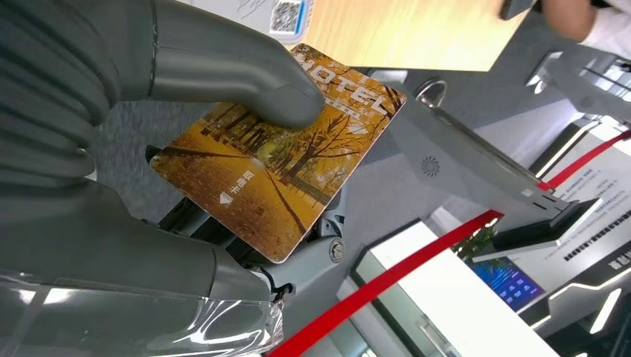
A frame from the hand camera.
Distance of the spot at pixel x=351, y=61 from the lens (m)? Answer: 0.35 meters
How far off is the spot at pixel x=354, y=194 from the spot at pixel x=351, y=61 (m)? Answer: 2.19 meters
Need depth of the spot at pixel x=354, y=194 from the camera. (in m) Answer: 2.50 meters
